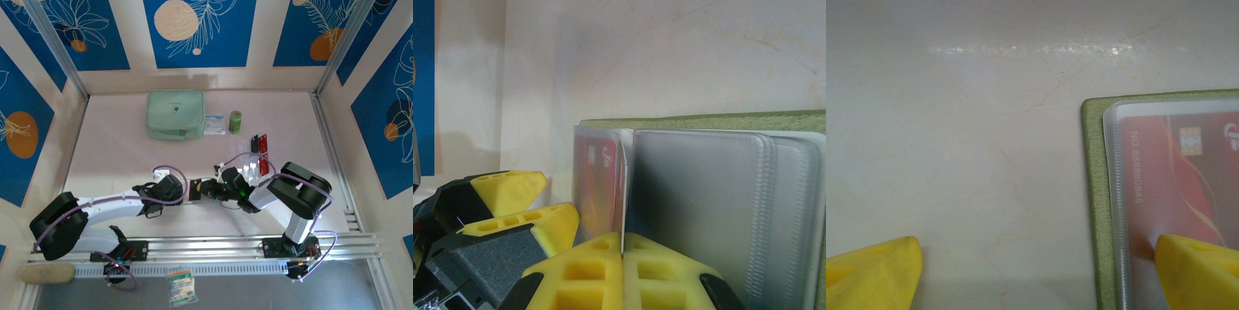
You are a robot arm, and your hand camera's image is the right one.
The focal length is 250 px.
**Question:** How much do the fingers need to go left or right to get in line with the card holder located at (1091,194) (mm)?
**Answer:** 22 mm right, more or less.

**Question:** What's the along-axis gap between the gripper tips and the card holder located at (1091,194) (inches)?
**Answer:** I'd say 0.7 in.

